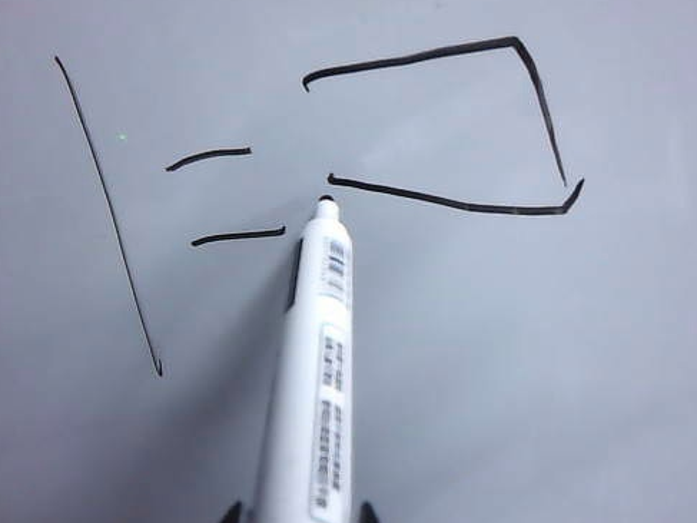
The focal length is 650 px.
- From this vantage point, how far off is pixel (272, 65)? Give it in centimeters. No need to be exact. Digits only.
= 18
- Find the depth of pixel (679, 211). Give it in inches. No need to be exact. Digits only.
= 7
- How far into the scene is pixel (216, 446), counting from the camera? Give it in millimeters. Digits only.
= 282
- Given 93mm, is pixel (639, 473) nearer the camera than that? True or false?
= False.
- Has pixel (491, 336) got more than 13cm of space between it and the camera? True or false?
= True.
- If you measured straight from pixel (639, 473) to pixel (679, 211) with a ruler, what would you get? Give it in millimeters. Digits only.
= 98
